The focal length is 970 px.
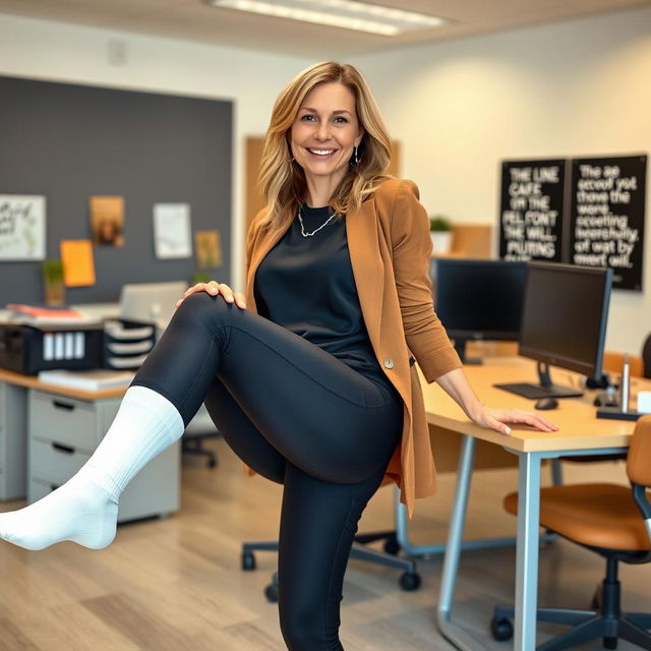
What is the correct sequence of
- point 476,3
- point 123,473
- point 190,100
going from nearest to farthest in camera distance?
point 123,473, point 476,3, point 190,100

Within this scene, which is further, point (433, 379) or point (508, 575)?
point (508, 575)

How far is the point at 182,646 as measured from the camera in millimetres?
2979

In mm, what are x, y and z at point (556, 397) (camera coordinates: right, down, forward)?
(781, 242, 3291)

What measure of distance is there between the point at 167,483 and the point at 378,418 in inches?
100

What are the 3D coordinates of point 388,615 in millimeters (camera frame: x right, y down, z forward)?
(211, 978, 3281)

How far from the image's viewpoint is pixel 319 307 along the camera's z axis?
78.7 inches

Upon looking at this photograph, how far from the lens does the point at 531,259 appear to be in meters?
6.36

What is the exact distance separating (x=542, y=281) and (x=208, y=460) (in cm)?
253

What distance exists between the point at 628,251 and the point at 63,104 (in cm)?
362

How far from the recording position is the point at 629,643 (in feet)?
10.1

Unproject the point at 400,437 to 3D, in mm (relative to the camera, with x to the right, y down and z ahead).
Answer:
(156, 235, 2037)

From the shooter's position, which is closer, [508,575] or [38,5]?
[508,575]

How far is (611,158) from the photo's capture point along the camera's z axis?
5.79 m

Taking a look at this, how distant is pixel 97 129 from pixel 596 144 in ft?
10.5

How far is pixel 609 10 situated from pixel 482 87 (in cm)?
109

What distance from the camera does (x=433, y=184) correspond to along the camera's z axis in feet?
23.0

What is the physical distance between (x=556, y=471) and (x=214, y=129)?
3825 mm

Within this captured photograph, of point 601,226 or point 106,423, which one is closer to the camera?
point 106,423

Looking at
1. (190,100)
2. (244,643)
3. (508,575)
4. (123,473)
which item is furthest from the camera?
(190,100)

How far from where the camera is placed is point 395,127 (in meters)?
7.27

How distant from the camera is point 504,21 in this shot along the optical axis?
5.99m

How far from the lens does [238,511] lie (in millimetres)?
4449
